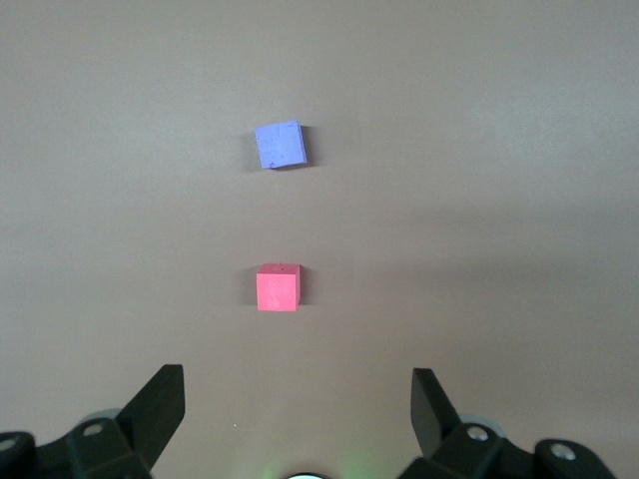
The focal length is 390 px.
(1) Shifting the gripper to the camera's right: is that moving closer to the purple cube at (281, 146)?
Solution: no
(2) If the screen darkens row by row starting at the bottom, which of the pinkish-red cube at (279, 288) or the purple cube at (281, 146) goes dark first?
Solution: the pinkish-red cube
